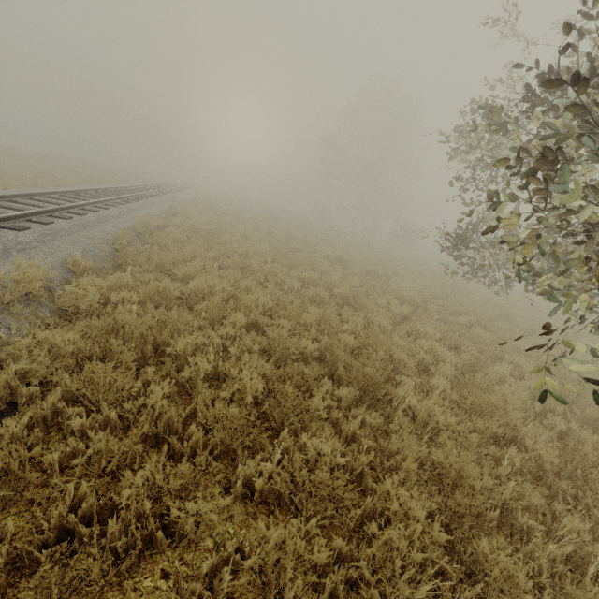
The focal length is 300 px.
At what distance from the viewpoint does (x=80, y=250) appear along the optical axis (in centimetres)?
714

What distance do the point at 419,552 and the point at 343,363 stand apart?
2.74 m

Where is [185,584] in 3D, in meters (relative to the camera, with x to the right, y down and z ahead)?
(-0.81, 2.02, 2.12)

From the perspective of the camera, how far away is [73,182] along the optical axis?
1814 centimetres

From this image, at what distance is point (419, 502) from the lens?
279 cm

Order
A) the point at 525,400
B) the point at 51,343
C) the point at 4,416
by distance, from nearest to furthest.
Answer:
the point at 4,416, the point at 51,343, the point at 525,400

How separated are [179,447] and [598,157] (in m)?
4.91

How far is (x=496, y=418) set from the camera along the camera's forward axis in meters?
4.74

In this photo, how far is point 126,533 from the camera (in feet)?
7.71

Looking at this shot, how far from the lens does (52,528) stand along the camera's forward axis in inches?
86.4

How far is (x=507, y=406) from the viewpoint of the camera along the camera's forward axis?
203 inches

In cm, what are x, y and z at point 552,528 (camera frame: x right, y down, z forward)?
(286, 259, 339)

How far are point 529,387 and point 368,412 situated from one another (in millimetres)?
4552

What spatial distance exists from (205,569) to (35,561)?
118 cm

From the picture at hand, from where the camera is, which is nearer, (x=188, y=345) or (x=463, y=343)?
(x=188, y=345)

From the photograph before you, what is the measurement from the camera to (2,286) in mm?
4711

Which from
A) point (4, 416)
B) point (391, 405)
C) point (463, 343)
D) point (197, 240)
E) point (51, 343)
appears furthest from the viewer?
point (197, 240)

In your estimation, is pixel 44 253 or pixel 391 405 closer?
pixel 391 405

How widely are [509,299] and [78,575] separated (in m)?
18.4

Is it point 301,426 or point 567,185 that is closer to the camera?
point 567,185

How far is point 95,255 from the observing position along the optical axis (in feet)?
24.1
